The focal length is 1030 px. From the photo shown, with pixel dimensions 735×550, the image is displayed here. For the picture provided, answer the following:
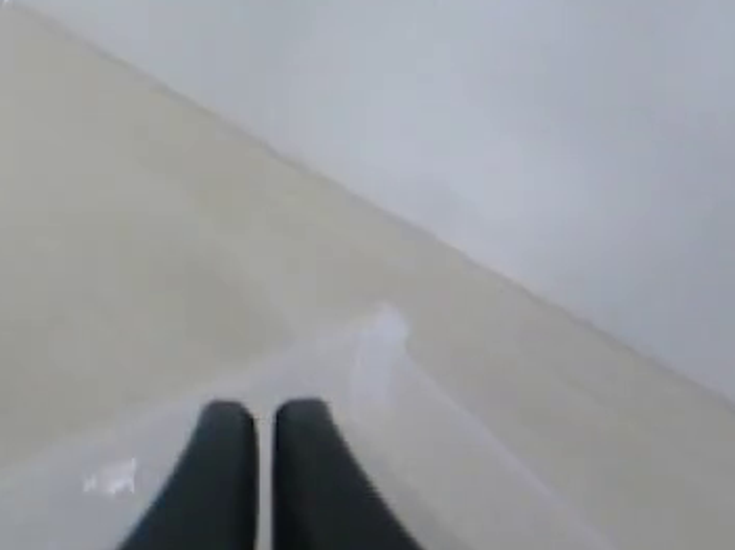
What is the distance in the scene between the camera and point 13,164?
0.79 metres

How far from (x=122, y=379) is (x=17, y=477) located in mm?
155

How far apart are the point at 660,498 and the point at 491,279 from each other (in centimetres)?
20.5

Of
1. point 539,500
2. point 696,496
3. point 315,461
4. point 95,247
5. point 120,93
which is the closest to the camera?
point 315,461

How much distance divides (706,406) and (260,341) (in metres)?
0.28

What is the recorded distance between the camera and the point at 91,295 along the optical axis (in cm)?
67.3

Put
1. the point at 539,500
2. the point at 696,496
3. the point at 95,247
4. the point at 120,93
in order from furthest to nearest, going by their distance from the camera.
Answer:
1. the point at 120,93
2. the point at 95,247
3. the point at 696,496
4. the point at 539,500

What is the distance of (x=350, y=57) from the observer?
2.466 feet

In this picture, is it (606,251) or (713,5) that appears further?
(606,251)

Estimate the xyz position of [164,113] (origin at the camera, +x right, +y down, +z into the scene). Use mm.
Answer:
(-178, -141, 886)

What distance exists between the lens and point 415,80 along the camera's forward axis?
72.4 cm

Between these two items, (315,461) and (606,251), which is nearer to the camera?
(315,461)

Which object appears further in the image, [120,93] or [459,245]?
[120,93]

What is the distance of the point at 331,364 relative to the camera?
57.9cm

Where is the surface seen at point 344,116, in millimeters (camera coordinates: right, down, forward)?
(-17, -121, 781)

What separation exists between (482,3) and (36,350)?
35.7cm

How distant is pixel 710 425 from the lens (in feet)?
2.18

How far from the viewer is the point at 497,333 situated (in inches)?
27.77

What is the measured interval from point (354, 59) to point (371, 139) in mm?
62

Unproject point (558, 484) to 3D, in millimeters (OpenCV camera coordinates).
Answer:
(106, 116, 604)

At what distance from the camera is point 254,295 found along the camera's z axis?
0.70 meters

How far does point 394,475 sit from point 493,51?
280mm

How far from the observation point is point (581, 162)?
0.67 m
